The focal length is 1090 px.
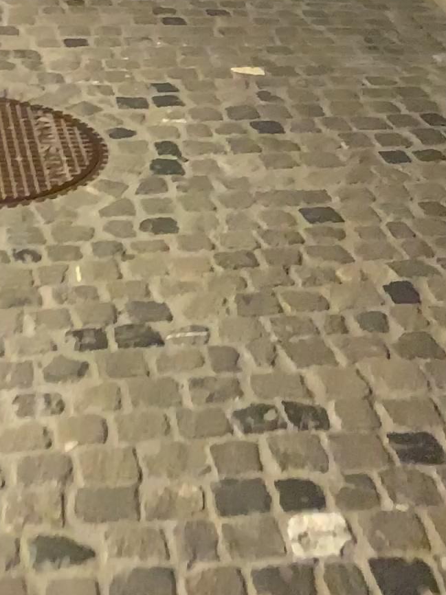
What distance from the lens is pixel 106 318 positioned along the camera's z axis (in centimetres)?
219

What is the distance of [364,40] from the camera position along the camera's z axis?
386 centimetres

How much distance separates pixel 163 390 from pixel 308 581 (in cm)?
50

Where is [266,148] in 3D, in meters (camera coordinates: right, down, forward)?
(0.12, -0.41, 3.00)

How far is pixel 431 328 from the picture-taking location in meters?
2.25

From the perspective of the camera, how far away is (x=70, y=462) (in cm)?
182

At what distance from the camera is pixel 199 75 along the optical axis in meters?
3.45

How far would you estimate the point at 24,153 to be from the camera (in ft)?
9.35

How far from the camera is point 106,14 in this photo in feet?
12.7

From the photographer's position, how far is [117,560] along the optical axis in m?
1.64

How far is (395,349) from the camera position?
2.18m

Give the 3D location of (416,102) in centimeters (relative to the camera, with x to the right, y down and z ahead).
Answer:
(59, -60, 339)

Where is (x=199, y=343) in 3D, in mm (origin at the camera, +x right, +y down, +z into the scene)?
(-46, 91, 2139)
